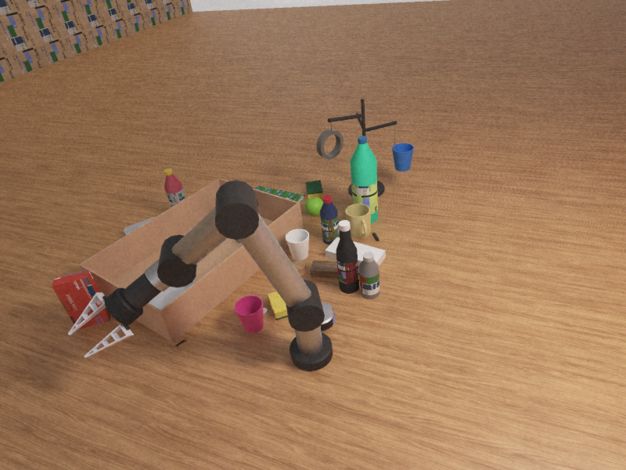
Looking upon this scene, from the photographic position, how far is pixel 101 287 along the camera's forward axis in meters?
1.383

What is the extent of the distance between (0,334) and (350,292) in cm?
105.0

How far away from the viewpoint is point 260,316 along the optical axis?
122.8 centimetres

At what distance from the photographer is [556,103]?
7.578 ft

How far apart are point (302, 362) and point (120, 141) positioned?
6.341ft

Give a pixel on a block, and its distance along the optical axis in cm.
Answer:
(324, 269), 139.5 cm

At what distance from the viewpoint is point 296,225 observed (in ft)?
5.181

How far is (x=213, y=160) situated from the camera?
2182mm

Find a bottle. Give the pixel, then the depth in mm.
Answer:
(365, 177), 1506 mm

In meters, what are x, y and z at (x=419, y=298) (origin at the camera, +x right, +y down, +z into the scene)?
(0.302, 0.179, 1.293)

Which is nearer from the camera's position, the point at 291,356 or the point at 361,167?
the point at 291,356

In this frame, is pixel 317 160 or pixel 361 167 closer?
pixel 361 167

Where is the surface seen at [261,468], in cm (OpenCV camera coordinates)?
(-10.6, 48.3, 94.3)

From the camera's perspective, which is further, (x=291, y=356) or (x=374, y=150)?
(x=374, y=150)

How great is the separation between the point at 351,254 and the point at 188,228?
0.731 m

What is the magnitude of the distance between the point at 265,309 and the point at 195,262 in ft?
1.267

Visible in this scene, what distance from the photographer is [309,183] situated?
1841mm

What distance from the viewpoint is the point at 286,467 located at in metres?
0.938

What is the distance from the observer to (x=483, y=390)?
103.4 cm

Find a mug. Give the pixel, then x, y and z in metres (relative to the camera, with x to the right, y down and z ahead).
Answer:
[360,222], at (0.158, -0.041, 1.517)
